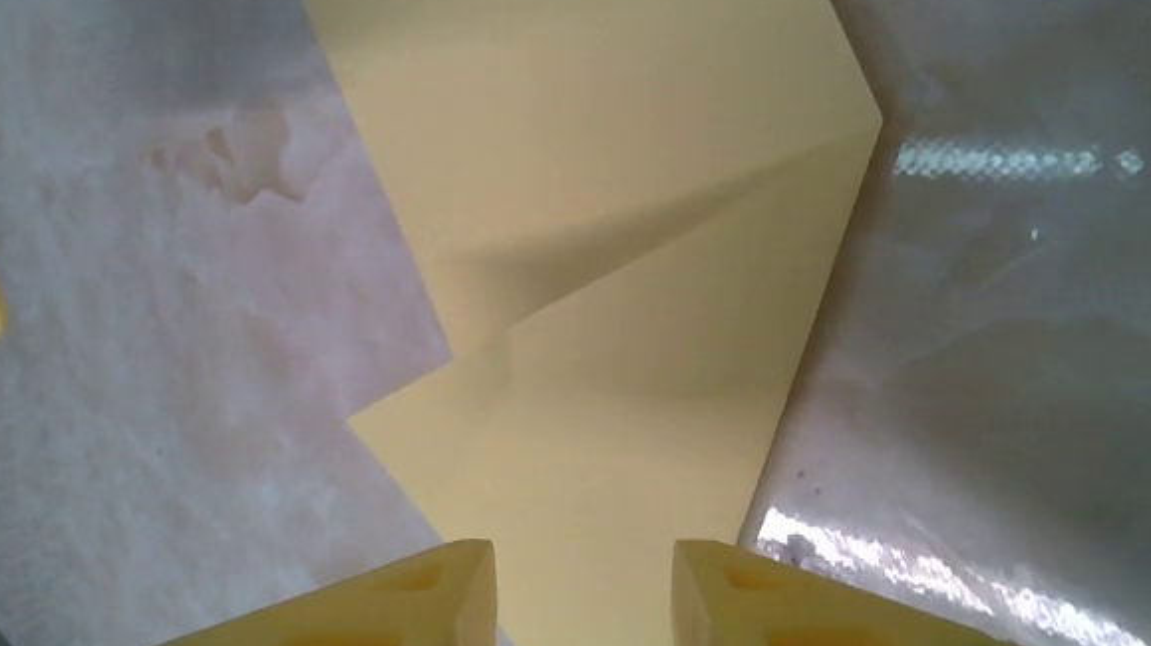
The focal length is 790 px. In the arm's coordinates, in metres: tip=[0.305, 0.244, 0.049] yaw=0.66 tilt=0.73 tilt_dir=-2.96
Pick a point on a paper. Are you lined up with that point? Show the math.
Paper: at (595, 68)
Spot straight below the gripper: (737, 478)
Error right in the picture ~ -0.027 m
Error up in the picture ~ 0.065 m
Picture right, in the arm's axes = (cos(yaw), sin(yaw)) = (cos(0.66), sin(0.66)) = (0.790, 0.613)
Picture up, in the arm's axes = (-sin(yaw), cos(yaw)) = (-0.613, 0.790)
Move = error right * picture right + error up * picture up = -0.027 * (0.790, 0.613) + 0.065 * (-0.613, 0.790) = (-0.061, 0.035) m
New position = tip + move = (0.305, 0.244) + (-0.061, 0.035) = (0.244, 0.279) m
Distance to move = sqrt((-0.061)**2 + 0.035**2) = 0.070 m
Lined up (within 0.02 m)? 0.070 >= 0.02, so no
